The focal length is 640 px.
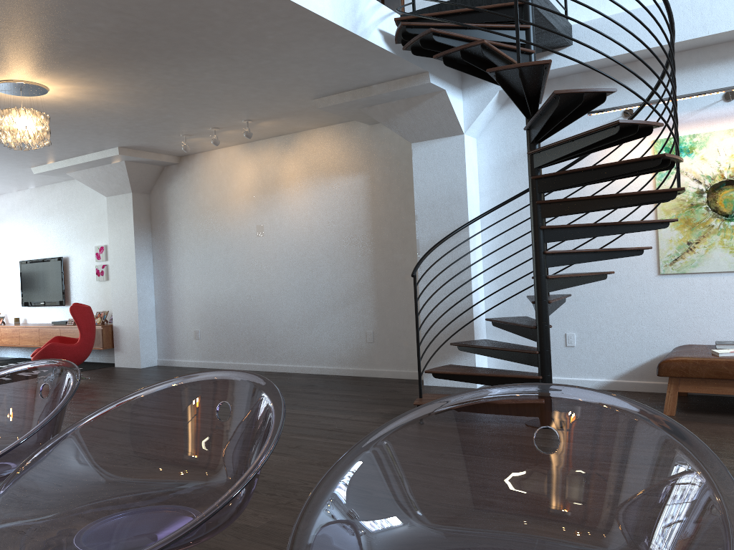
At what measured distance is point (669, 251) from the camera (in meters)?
5.62

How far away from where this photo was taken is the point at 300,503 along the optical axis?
3.36 metres

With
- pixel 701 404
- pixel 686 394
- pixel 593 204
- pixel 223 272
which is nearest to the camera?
pixel 593 204

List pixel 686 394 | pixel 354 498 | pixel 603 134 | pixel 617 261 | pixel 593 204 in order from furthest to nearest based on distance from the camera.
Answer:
pixel 617 261 > pixel 686 394 > pixel 593 204 > pixel 603 134 > pixel 354 498

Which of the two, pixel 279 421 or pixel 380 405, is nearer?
pixel 279 421

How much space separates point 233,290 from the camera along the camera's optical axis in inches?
336

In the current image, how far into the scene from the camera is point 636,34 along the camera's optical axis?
17.9ft

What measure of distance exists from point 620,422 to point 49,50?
5115 mm

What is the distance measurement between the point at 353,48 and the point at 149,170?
5019 millimetres

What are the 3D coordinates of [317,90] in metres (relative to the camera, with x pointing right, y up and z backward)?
(-0.48, 1.78, -6.13)

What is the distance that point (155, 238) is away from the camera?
9.37 meters

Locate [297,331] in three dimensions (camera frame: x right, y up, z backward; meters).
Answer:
(-0.88, -0.70, -7.96)

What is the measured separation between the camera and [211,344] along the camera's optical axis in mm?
8792

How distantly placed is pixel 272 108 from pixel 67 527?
19.8 ft

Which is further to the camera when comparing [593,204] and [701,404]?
[701,404]

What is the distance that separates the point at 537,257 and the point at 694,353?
1.50 meters

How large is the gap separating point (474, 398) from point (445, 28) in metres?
4.17

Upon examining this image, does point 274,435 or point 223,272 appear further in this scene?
point 223,272

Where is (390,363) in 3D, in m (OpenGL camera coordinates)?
(0.27, -1.01, -7.23)

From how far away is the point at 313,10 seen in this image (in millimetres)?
4314

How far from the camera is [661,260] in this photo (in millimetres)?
5654

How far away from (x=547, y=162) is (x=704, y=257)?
1960 millimetres

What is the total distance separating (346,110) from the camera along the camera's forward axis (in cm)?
659
